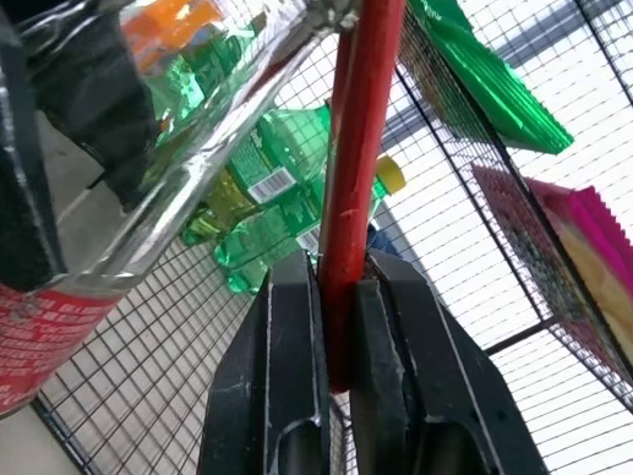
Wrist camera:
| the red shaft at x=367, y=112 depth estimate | 72 millimeters. |
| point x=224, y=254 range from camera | 394 millimeters. |
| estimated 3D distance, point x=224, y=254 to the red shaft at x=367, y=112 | 334 millimeters. |
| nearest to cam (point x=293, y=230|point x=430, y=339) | Point x=430, y=339. |
